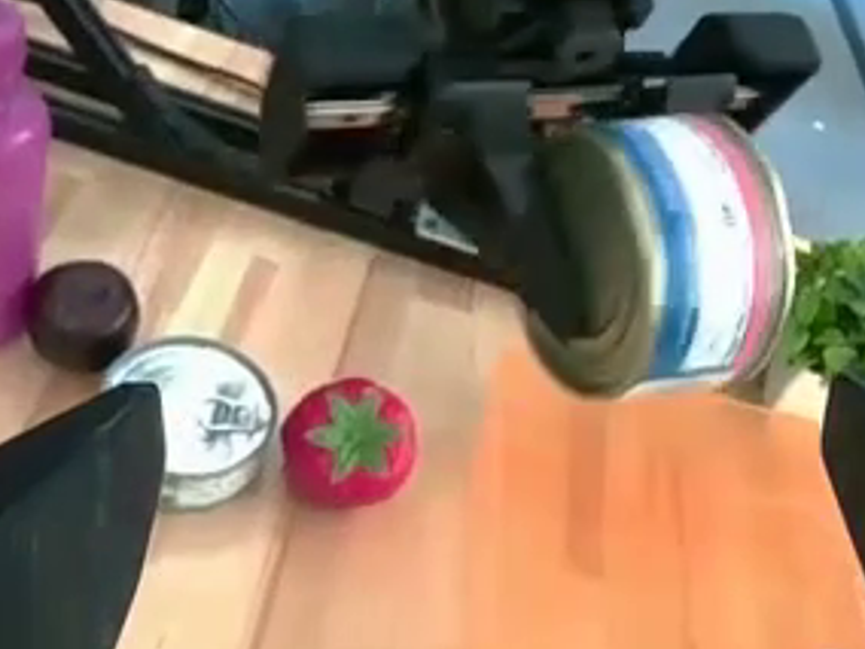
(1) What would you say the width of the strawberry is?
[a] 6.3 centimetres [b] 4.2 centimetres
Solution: a
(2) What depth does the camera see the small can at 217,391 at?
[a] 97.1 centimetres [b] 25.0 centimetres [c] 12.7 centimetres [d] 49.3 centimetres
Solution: d
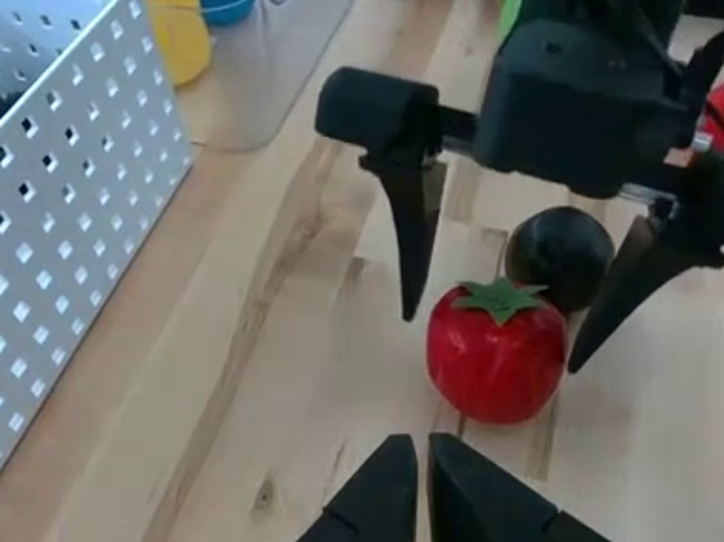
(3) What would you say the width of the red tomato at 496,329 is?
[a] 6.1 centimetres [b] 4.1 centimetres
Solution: a
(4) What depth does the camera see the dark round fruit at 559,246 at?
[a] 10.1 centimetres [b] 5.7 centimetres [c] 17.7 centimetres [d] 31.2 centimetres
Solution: d
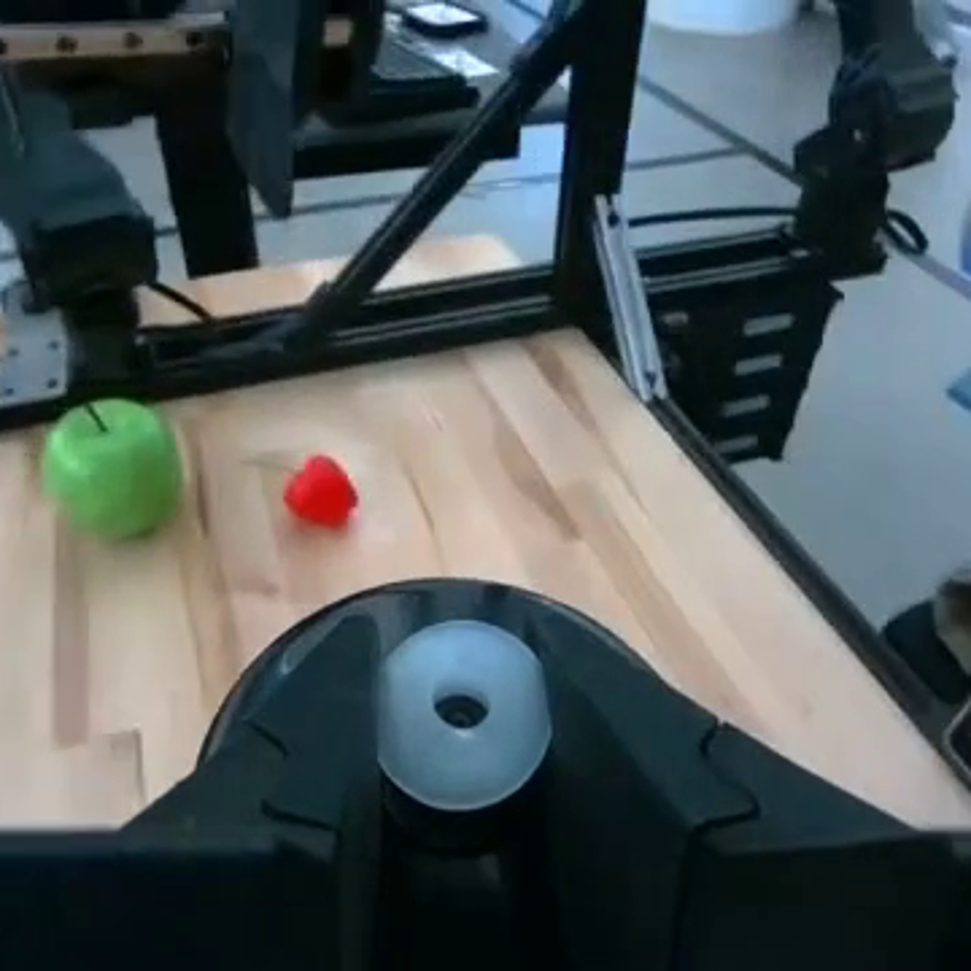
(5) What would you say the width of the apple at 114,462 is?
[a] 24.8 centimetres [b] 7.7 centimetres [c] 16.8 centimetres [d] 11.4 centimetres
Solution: b
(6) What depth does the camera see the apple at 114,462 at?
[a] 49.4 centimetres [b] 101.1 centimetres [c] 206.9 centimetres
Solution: a
